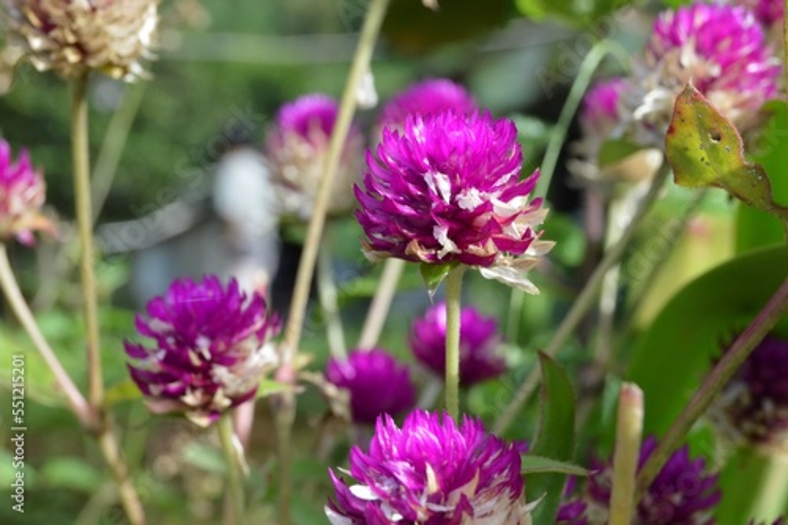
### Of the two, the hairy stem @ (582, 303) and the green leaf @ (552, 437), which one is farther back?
the hairy stem

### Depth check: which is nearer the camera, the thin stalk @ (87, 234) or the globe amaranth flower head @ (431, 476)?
the globe amaranth flower head

